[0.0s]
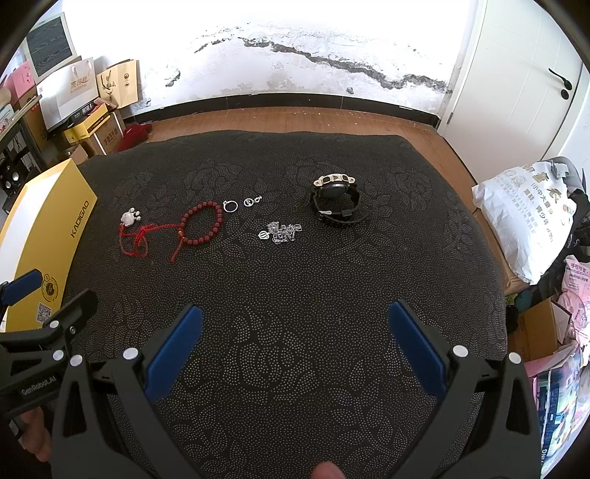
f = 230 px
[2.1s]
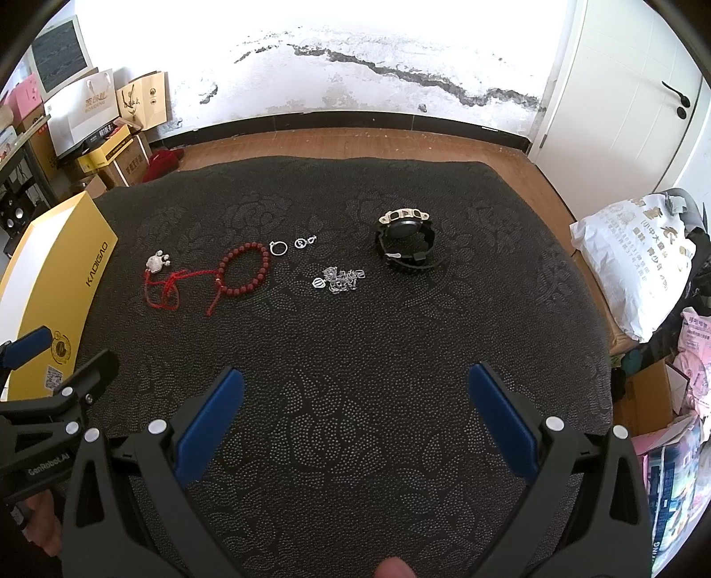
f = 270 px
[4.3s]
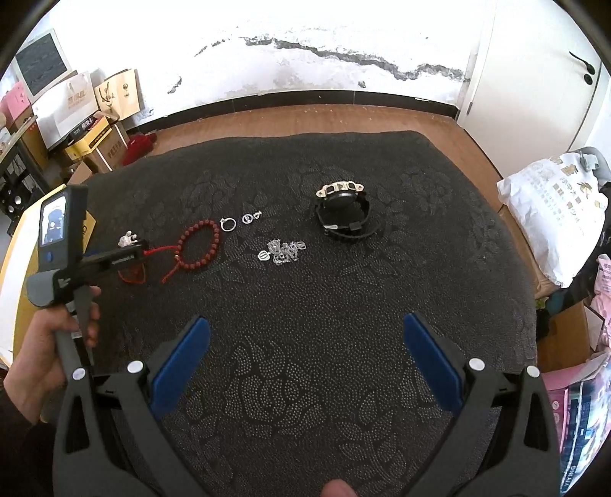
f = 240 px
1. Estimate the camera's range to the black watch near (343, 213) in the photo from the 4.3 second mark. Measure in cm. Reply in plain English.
In camera coordinates, the black watch near (343, 213) in the photo from the 4.3 second mark has a depth of 27.5 cm.
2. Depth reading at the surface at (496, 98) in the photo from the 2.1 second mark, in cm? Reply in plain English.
The camera sees the surface at (496, 98) in the photo from the 2.1 second mark at a depth of 113.4 cm.
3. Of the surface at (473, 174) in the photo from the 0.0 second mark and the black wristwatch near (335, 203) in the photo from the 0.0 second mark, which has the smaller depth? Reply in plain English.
Comparing how far the surface at (473, 174) in the photo from the 0.0 second mark and the black wristwatch near (335, 203) in the photo from the 0.0 second mark are from the camera, the nearer is the black wristwatch near (335, 203) in the photo from the 0.0 second mark.
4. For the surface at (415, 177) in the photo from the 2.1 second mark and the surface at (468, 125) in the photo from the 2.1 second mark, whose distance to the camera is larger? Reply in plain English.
Checking the surface at (415, 177) in the photo from the 2.1 second mark against the surface at (468, 125) in the photo from the 2.1 second mark, the farther from the camera turns out to be the surface at (468, 125) in the photo from the 2.1 second mark.
